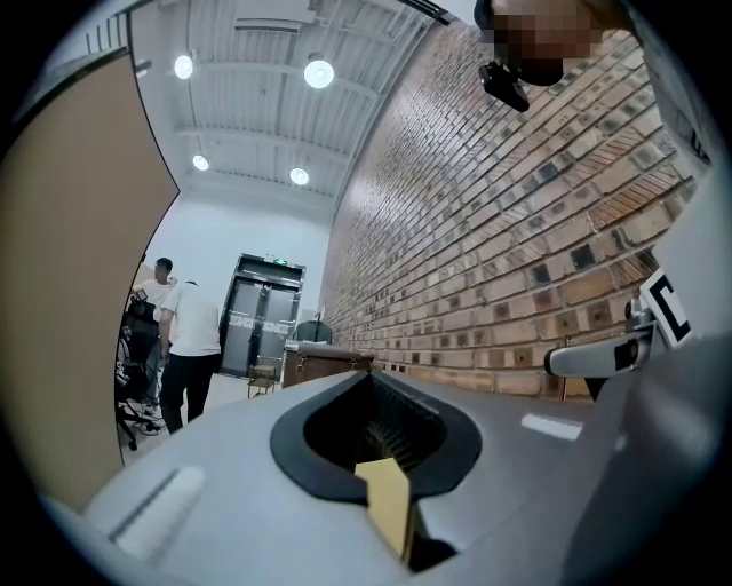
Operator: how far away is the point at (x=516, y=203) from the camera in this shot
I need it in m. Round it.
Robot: 0.36
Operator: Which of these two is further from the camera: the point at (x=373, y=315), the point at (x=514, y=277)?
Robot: point at (x=373, y=315)
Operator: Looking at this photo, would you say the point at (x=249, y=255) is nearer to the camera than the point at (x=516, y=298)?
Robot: No.
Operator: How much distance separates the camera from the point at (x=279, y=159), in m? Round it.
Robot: 3.76
